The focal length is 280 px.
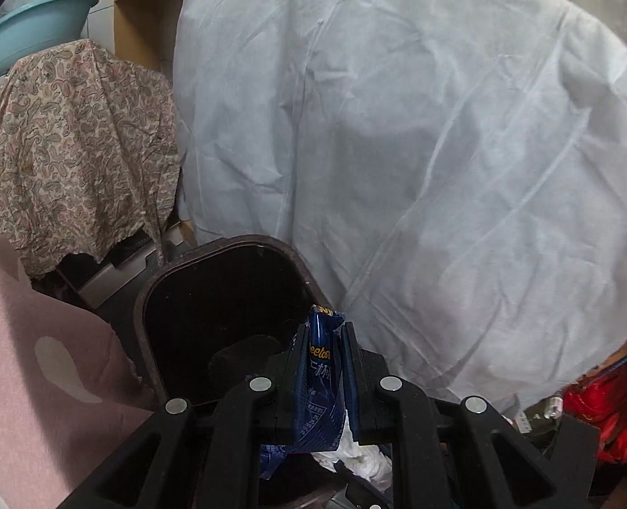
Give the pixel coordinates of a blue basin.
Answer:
(37, 28)

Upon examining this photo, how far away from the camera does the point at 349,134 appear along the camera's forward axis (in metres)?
0.23

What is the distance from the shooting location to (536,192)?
0.15 m

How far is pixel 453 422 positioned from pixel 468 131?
18.7cm

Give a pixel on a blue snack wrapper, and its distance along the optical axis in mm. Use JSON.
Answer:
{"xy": [320, 391], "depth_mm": 105}

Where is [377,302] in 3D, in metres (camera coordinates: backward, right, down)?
(-0.296, 0.070, 0.052)

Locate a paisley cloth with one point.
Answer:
(69, 148)

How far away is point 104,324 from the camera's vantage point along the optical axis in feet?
0.78

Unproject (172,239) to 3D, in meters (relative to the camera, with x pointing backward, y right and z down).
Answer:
(-0.877, -0.494, -0.055)

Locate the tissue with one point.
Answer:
(365, 454)

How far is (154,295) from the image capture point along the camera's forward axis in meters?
0.29

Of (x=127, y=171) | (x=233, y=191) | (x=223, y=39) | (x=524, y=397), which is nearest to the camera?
(x=524, y=397)

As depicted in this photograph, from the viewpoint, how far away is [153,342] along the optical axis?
0.26m

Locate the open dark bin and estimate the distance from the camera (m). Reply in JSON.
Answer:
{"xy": [217, 301], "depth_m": 0.387}

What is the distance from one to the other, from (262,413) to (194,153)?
0.42 metres

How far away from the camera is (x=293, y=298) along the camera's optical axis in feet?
1.19

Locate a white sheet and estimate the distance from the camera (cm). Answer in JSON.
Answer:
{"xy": [437, 148], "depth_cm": 18.4}

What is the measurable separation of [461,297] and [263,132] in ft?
0.94

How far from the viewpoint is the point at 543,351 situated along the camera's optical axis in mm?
175

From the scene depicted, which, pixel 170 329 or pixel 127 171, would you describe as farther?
pixel 127 171

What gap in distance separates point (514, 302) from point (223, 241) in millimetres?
321

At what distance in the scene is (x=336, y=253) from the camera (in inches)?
12.63

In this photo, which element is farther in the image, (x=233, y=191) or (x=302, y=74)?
(x=233, y=191)
